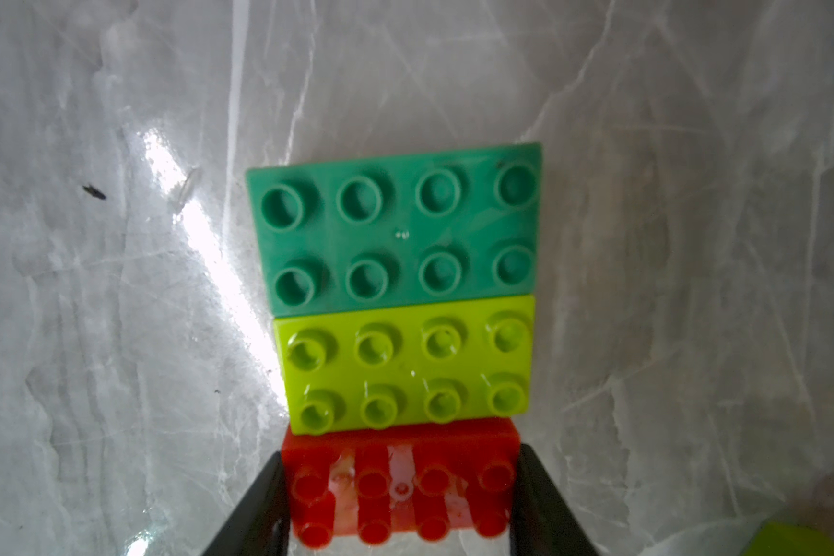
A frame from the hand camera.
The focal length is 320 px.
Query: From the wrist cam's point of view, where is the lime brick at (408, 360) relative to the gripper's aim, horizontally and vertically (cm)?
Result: Right: 0.7 cm, up: 3.8 cm
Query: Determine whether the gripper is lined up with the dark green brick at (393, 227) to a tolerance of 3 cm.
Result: Nope
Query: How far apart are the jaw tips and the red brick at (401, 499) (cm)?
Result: 1.1 cm
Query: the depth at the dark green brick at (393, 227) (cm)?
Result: 6.9 cm
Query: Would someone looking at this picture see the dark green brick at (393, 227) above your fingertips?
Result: Yep
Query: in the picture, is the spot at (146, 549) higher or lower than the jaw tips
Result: Lower
